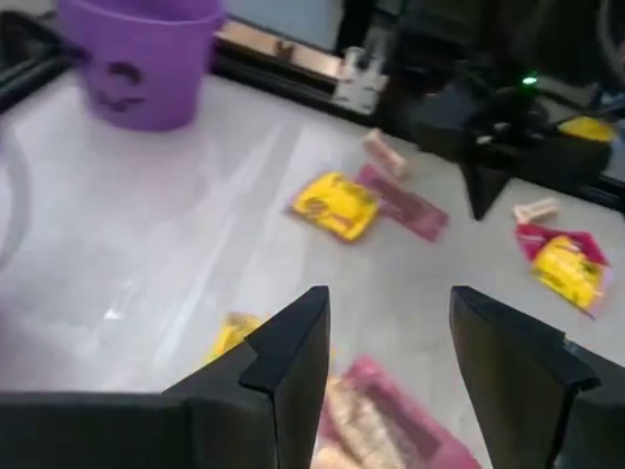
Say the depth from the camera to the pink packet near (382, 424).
275 millimeters
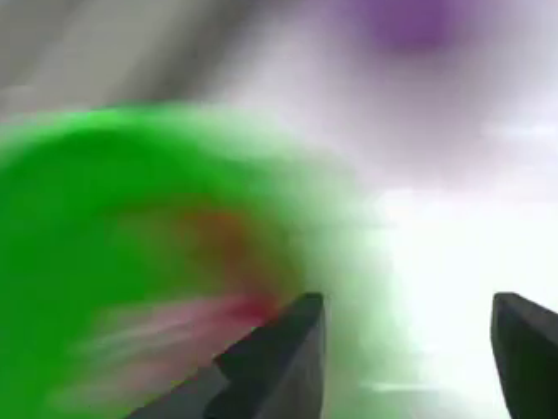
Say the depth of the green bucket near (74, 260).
241 millimeters
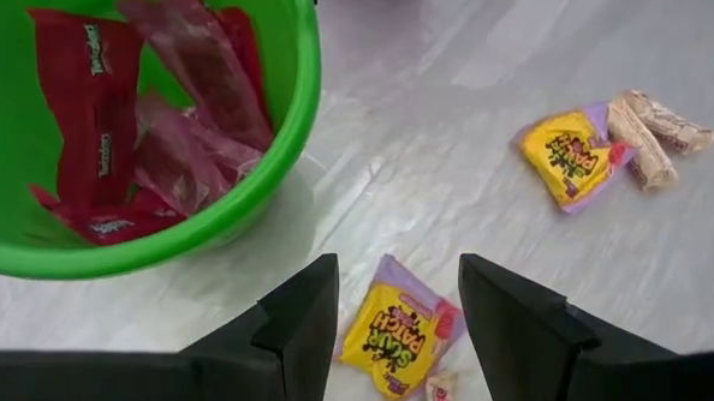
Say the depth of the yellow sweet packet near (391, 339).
236 millimeters
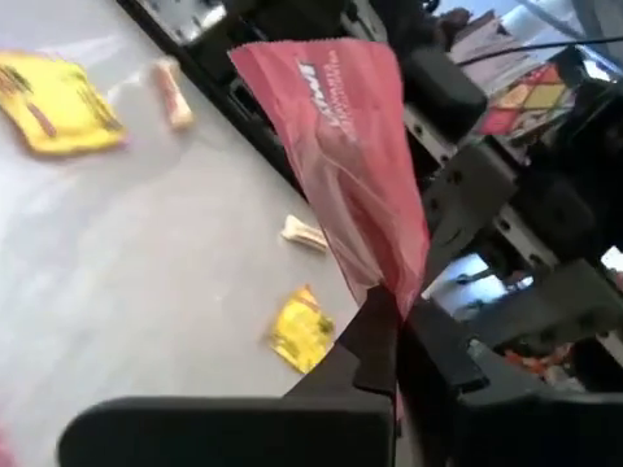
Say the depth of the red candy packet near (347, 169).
100 millimeters
